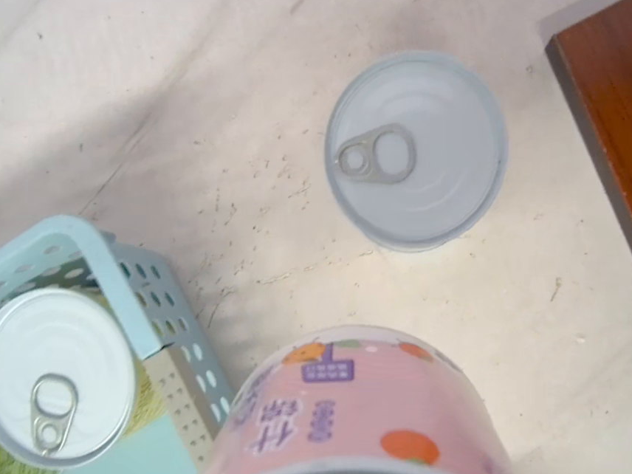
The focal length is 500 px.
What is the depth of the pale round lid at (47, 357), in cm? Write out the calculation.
Physical size: about 7.5 cm
Edges: (26, 293), (83, 463)
Size in the image = sqrt((83 - 26)^2 + (463 - 293)^2) = 179 px
Distance = focal length * physical size / size in the image = 500 * 7.5 / 179 = 20.9 cm
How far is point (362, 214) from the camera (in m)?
0.209
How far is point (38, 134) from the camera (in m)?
0.287
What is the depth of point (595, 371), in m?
0.257
